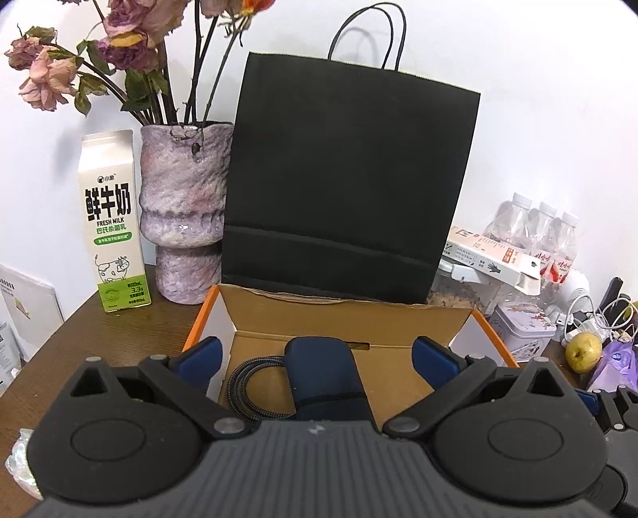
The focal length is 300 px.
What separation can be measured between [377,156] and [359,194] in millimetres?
45

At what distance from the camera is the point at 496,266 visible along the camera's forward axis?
30.8cm

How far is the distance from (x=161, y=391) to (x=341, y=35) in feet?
1.43

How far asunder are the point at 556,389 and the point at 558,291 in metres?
0.50

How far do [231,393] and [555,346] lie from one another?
0.54 metres

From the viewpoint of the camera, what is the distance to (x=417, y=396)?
302mm

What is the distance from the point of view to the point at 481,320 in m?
0.33

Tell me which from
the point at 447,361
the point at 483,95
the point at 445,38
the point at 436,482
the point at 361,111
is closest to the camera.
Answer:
the point at 436,482

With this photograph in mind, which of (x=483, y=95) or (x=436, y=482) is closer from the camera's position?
(x=436, y=482)

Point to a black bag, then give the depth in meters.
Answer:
(347,179), 0.302 meters

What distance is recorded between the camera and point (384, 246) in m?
0.33

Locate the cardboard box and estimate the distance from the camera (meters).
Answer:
[351, 315], 0.345 meters

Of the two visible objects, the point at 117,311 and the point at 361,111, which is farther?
the point at 117,311

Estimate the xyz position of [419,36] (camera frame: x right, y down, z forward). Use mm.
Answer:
(141, -319, 305)

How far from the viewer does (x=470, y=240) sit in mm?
359

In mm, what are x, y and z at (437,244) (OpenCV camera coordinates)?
(134, -24, 316)

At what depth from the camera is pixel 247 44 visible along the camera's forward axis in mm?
326

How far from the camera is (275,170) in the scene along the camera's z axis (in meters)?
0.30

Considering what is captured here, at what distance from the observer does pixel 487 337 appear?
31.4cm
